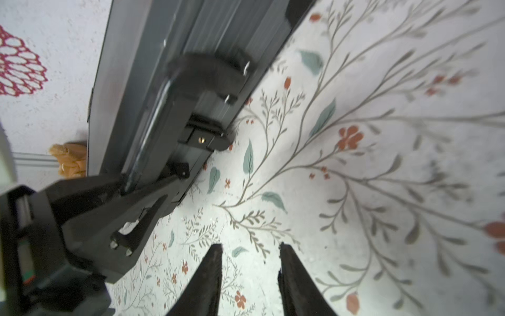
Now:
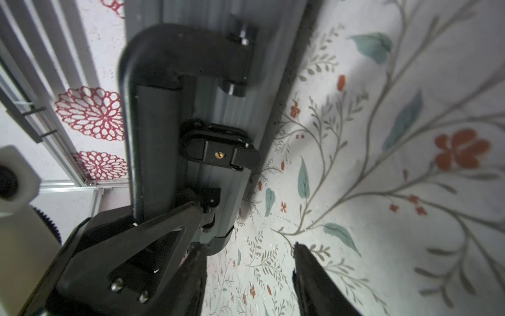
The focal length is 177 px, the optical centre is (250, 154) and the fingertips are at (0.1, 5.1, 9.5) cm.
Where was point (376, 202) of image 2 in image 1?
[301, 173]
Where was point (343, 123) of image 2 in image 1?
[285, 114]
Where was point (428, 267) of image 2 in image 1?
[326, 212]
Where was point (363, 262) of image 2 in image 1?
[288, 217]
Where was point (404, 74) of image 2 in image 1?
[328, 86]
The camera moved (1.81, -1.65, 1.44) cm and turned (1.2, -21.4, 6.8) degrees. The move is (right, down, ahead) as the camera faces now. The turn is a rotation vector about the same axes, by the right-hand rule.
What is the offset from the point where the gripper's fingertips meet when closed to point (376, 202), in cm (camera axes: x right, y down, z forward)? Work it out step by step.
In image 1: (301, 173)
Lens distortion: small
Without the rotation = (301, 173) rotated by (-1.2, 21.4, -6.8) degrees = (389, 169)
Shift in y = 169 - 202 = -33 px
Pixels from centre = 169 - 154 = 15 px
Depth = (focal length × move down - pixels from centre × move ahead) / shift = (177 × (-1.65) - 15 × 1.44) / (-33) = (-292.05 - 21.6) / (-33) = -313.65 / (-33) = 9.5 cm
Right of the camera ≈ 6.8 cm
Down from the camera ≈ 2.4 cm
Offset = (right, down, depth) - fingertips = (6.8, 2.4, 9.5) - (0.1, 5.1, 9.5) = (6.7, -2.7, 0.0) cm
Between the fingers? no
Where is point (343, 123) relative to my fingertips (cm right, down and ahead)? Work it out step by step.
In image 1: (285, 114)
Lens distortion: small
Without the rotation = (285, 114) rotated by (-1.2, 21.4, -6.8) degrees = (356, 103)
Shift in y = 103 - 123 = -20 px
Pixels from centre = 103 - 154 = -51 px
Depth = (focal length × move down - pixels from centre × move ahead) / shift = (177 × (-1.65) - (-51) × 1.44) / (-20) = (-292.05 - (-73.44)) / (-20) = -218.61 / (-20) = 10.9 cm
Right of the camera = (x - centre x) × depth / focal length = (343 - 250) × 10.9 / 177 = 5.7 cm
Down from the camera = (y - centre y) × depth / focal length = (123 - 154) × 10.9 / 177 = -1.9 cm
Offset = (right, down, depth) - fingertips = (5.7, -1.9, 10.9) - (0.1, 5.1, 9.5) = (5.6, -7.0, 1.4) cm
Between the fingers? no
